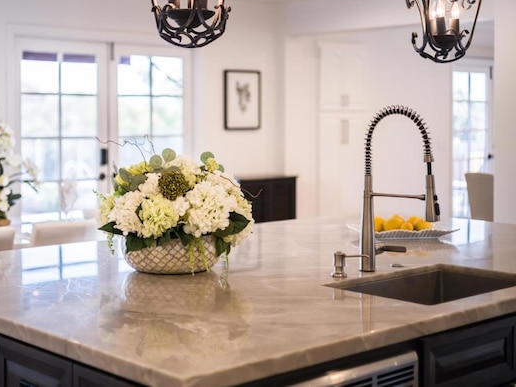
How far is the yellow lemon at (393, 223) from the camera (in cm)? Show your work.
Edges: (383, 223), (405, 221)
Real size ~ 8.5 cm
Size in pixels = sqrt((405 - 383)**2 + (223 - 221)**2) = 22 px
Focal length ~ 850 px
Distance from the camera = focal length * real size / size in pixels = 850 * 8.5 / 22 = 328.4 cm
